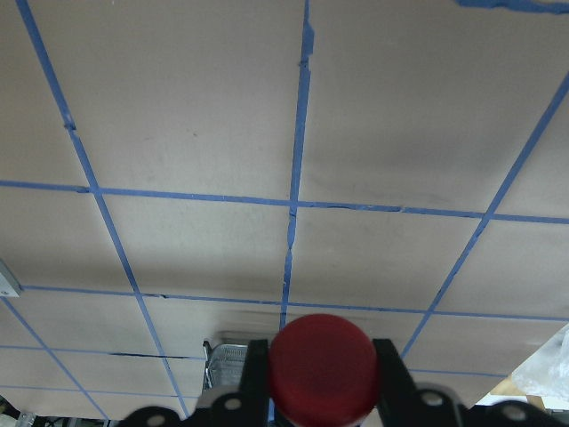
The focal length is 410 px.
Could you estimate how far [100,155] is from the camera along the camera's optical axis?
0.46m

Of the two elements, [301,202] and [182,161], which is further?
[301,202]

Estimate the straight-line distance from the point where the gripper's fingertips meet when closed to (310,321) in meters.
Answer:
0.03

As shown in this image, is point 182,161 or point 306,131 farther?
point 182,161

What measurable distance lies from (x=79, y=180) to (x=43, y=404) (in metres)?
0.94

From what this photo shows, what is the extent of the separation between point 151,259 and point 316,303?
0.885ft

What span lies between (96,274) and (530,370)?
887 mm

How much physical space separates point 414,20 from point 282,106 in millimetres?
138

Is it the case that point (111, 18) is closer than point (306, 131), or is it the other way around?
point (111, 18)

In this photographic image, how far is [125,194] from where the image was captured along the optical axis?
50.2 cm

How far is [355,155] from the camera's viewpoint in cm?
44.5

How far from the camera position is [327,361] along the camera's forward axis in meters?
0.13

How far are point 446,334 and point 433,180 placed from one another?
15.15 inches

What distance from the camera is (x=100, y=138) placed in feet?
1.45

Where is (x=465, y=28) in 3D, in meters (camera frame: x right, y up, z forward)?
(0.148, 0.156, 0.342)

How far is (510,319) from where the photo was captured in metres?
0.69

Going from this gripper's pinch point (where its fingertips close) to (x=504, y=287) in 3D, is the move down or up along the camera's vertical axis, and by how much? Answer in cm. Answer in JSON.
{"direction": "down", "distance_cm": 5.2}

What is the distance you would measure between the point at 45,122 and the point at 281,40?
0.860 ft

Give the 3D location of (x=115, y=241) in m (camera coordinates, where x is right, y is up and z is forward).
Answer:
(-0.238, -0.037, 0.571)

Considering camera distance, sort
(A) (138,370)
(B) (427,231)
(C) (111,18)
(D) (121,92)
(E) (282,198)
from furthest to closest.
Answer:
1. (A) (138,370)
2. (B) (427,231)
3. (E) (282,198)
4. (D) (121,92)
5. (C) (111,18)

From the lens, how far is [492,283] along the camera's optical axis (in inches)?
24.17

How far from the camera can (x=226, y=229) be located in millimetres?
544

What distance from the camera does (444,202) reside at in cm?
49.3

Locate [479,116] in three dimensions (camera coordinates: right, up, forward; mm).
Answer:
(189, 96, 405)

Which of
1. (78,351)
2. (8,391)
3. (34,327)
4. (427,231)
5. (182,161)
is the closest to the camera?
(182,161)

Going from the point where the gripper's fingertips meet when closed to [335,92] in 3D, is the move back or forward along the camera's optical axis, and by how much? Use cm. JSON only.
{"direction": "forward", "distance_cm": 23.1}

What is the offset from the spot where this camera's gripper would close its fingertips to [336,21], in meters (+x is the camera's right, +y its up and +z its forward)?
(0.029, 0.218, 0.182)
